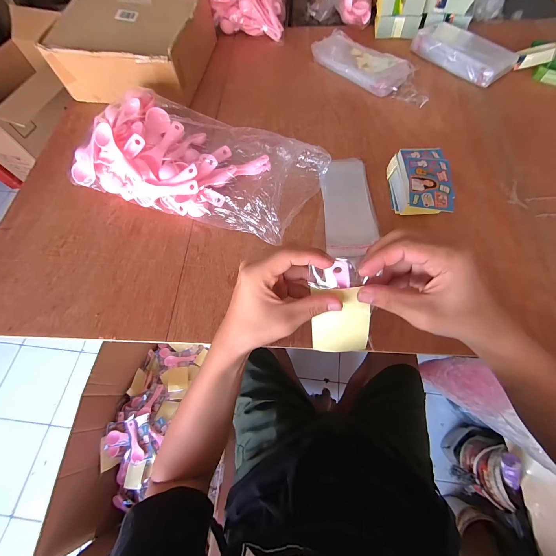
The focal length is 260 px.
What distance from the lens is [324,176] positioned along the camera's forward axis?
0.444 meters

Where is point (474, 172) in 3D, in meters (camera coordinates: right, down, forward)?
(0.347, -0.187, 0.445)

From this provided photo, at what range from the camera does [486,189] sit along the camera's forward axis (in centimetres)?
42.9

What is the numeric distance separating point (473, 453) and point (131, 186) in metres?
1.324

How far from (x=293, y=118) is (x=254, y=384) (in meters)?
0.567

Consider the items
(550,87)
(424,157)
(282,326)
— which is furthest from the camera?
(550,87)

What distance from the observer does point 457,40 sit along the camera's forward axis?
60.4cm

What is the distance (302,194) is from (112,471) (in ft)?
3.424

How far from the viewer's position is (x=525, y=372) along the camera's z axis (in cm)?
22.8

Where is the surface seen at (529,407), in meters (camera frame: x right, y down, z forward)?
(0.259, 0.133, 0.262)

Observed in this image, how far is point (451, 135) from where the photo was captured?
0.481m

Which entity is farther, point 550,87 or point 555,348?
point 550,87

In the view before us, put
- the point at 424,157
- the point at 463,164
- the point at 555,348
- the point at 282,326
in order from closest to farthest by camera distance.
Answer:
the point at 282,326
the point at 555,348
the point at 424,157
the point at 463,164

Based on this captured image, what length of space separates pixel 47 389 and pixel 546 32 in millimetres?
2421

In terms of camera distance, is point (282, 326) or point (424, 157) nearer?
point (282, 326)

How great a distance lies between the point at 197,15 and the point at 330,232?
57.1 cm

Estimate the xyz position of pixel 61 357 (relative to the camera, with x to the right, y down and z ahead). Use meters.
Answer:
(-1.257, 0.461, 1.549)

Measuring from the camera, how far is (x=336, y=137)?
0.499m

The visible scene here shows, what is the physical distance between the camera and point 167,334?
0.360 m

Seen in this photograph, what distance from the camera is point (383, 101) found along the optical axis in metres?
0.532

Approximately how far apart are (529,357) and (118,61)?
76.3cm

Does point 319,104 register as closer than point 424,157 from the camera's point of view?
No

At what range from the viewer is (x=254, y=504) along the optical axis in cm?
41.6
